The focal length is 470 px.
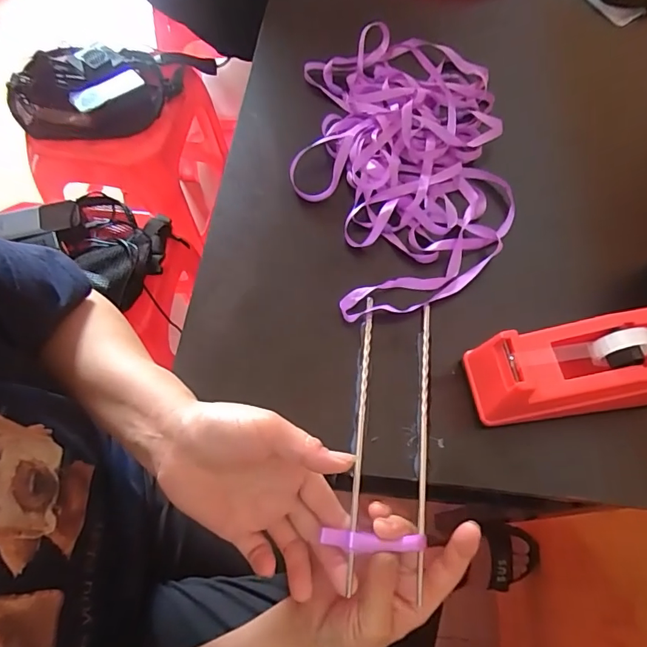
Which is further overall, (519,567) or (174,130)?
(174,130)

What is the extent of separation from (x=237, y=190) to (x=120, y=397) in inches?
8.88

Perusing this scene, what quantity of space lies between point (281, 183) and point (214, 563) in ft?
1.275

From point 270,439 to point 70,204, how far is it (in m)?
0.659

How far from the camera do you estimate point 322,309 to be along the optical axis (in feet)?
1.358

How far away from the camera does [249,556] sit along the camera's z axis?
12.77 inches

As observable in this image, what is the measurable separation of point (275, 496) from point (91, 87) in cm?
91.5

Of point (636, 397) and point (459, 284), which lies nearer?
point (636, 397)

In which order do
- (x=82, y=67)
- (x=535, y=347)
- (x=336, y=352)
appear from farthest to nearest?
1. (x=82, y=67)
2. (x=336, y=352)
3. (x=535, y=347)

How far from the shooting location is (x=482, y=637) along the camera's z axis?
0.917 metres

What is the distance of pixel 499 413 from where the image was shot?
0.348 meters

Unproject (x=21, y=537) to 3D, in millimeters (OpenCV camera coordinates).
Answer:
(-176, 124, 275)

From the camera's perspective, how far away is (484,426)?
373mm

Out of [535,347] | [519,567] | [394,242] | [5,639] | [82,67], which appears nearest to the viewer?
[5,639]

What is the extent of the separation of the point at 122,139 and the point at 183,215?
0.177m

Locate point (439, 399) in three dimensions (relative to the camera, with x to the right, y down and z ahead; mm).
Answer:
(92, 60, 375)

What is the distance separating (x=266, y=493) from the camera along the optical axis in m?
0.325

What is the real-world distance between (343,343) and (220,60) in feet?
3.367

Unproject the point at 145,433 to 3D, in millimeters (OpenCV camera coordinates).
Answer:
(-120, 74, 319)

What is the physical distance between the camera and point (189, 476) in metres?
0.299

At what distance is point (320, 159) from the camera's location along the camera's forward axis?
509 millimetres

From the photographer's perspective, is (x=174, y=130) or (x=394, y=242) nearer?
(x=394, y=242)

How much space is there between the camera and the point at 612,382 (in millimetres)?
323
